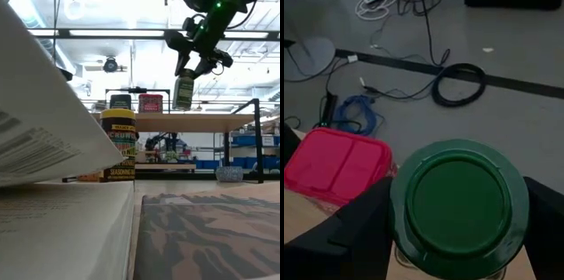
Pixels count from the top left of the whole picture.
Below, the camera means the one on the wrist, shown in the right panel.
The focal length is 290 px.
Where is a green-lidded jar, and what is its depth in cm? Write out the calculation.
Position in the image: (458, 203)
Edge pixels: (393, 210), (528, 210)
Span in the image = 528 - 393 = 135 px
Physical span ≈ 4.0 cm
Depth = focal length * physical span / span in the image = 290 * 4.0 / 135 = 8.6 cm
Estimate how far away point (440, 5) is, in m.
1.995
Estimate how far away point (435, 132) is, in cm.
141.0
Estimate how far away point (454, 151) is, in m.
0.090
